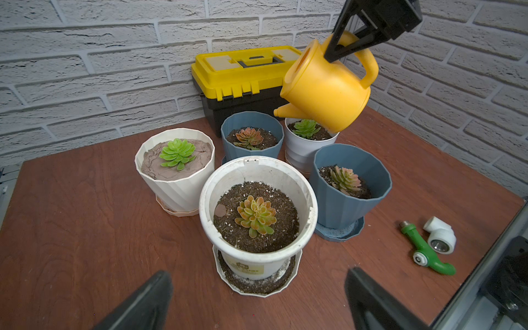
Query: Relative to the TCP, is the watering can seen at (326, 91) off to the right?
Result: Yep
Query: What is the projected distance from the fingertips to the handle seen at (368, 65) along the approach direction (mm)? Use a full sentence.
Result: Along the tool axis, the handle seen at (368, 65) sits beyond the tool tip by 242mm.
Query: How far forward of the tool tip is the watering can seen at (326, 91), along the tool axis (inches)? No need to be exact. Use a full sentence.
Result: In the pointing direction, the distance still to close between the jaws and the watering can seen at (326, 91) is 9in.
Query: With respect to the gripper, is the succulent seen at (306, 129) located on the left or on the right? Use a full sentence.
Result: To center on the succulent seen at (306, 129), the arm must translate right.
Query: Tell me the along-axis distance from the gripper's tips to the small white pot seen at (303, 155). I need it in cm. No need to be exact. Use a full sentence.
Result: The remaining forward travel before the fingers are even with the small white pot seen at (303, 155) is 35cm.
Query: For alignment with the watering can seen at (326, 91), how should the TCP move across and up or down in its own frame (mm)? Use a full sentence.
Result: To center the watering can seen at (326, 91) on the tool axis, the gripper moves 100mm to the right and 62mm up.
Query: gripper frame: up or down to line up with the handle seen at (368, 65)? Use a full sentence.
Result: In the gripper frame, the vertical direction toward the handle seen at (368, 65) is up.
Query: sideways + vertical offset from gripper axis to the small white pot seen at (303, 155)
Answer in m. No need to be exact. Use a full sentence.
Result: The sideways and vertical offset from the gripper's axis to the small white pot seen at (303, 155) is 0.10m to the right and 0.08m down.
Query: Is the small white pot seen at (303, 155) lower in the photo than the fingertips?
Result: Nope.
